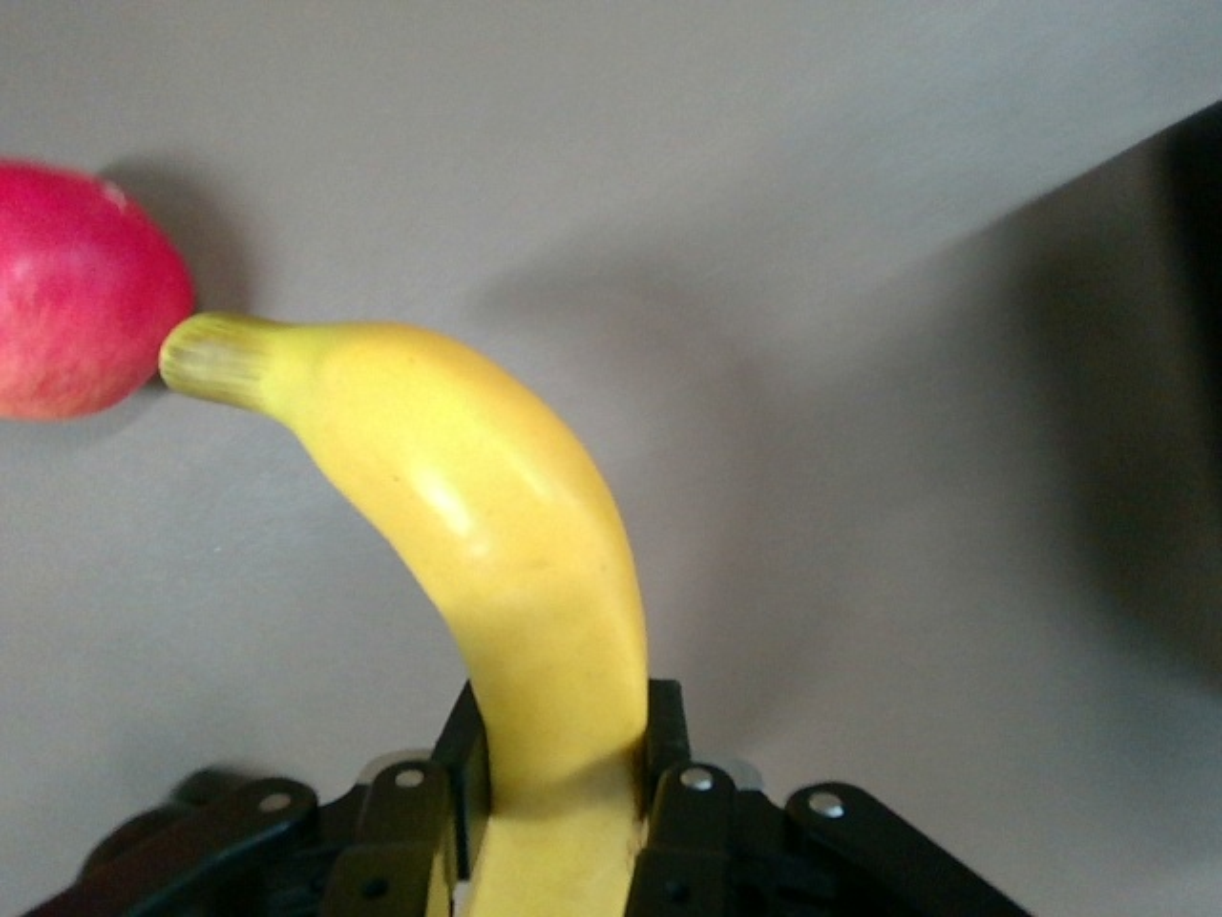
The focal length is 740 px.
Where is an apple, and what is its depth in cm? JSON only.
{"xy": [96, 285], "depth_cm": 20.4}
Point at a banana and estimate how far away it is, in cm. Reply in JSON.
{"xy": [447, 453], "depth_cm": 12.5}
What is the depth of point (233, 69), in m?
0.239
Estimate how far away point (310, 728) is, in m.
0.288
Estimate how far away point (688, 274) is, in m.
0.243
